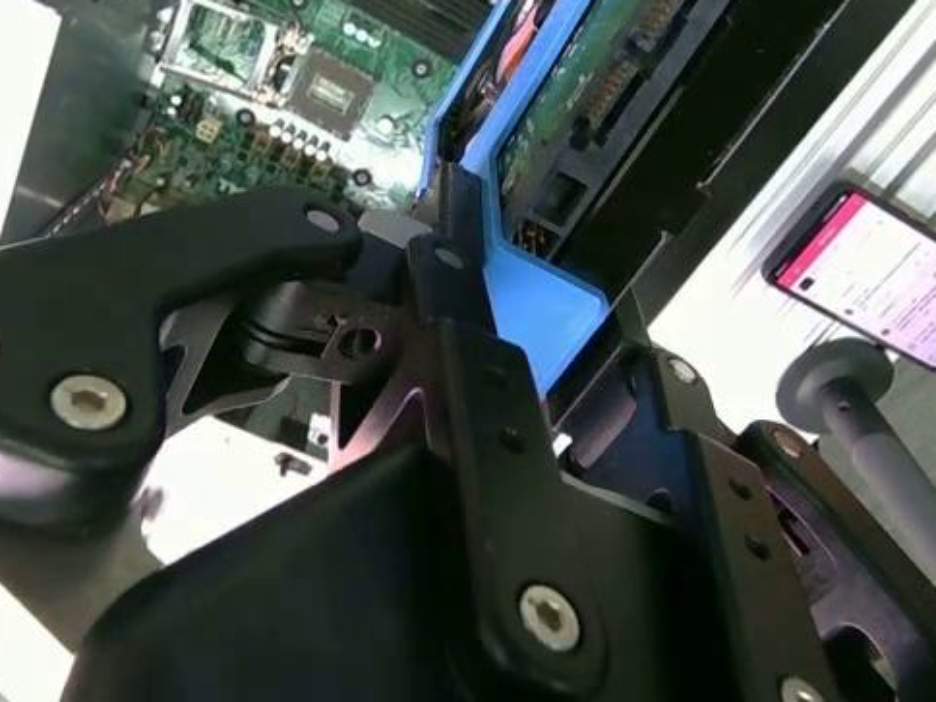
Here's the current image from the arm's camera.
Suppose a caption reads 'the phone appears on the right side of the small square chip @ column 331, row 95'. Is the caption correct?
Yes

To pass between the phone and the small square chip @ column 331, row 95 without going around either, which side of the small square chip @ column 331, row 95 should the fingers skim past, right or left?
Right

